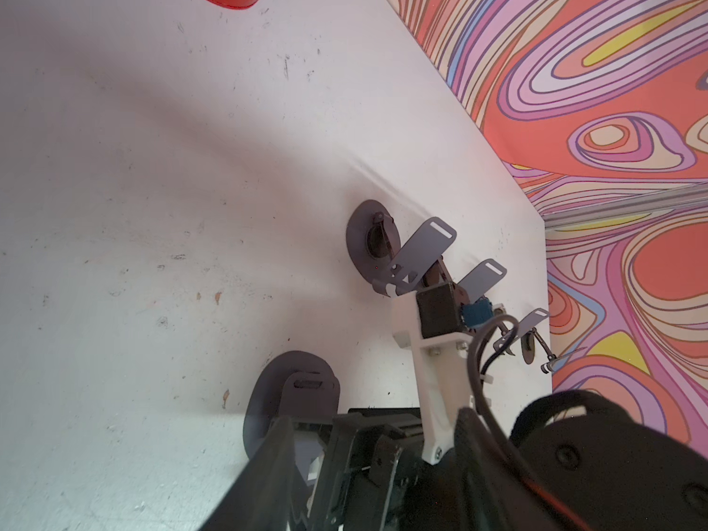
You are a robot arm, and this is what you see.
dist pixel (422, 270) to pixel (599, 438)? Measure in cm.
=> About 23 cm, straight-line.
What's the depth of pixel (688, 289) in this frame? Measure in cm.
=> It's 66 cm away.
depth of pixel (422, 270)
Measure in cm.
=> 33 cm or so.
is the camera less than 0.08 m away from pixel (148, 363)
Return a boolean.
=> False
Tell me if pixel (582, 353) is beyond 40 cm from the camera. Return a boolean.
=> True
